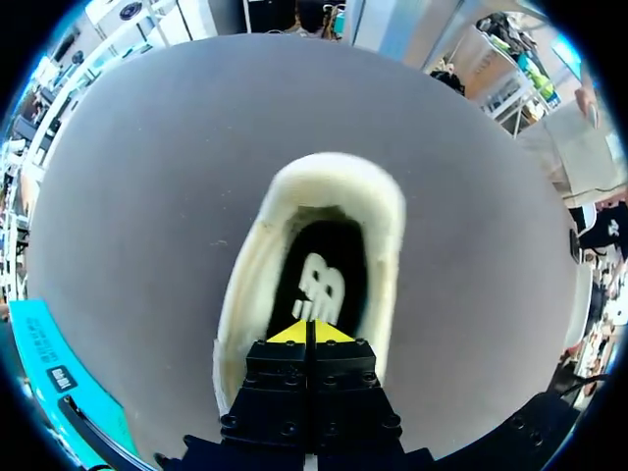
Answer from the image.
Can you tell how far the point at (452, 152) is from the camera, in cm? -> 19.4 cm.
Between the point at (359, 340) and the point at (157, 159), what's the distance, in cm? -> 25.9 cm.
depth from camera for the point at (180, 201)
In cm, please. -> 17.1 cm.
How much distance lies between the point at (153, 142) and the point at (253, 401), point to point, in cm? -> 27.8 cm.
